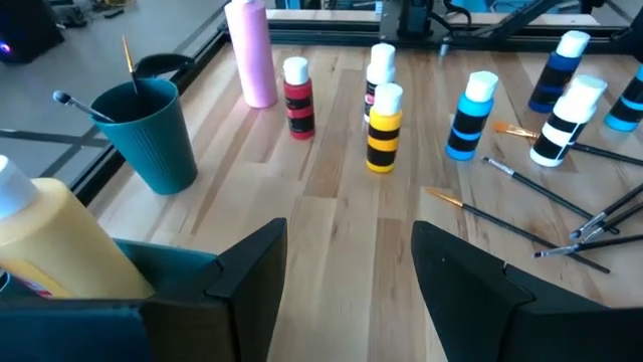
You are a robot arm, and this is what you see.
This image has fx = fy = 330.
Comparing the tall pink squeeze bottle at (246, 31) and the teal cup at (148, 136), the smaller distance from the camera belongs to the teal cup.
Checking the brush handle at (599, 152) against the paintbrush at (476, 211), the farther from the camera turns out to be the brush handle.
At its longest, the teal cup at (148, 136) measures roughly 11.9 cm.
